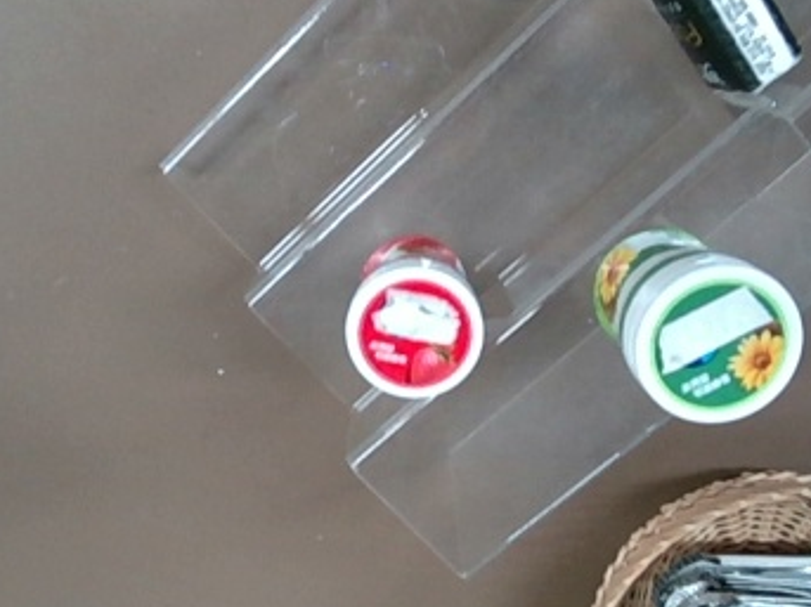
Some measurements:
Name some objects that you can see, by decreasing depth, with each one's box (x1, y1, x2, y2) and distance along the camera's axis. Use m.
- white round object: [345, 257, 485, 399]; 0.362 m
- white round object: [617, 250, 804, 425]; 0.296 m

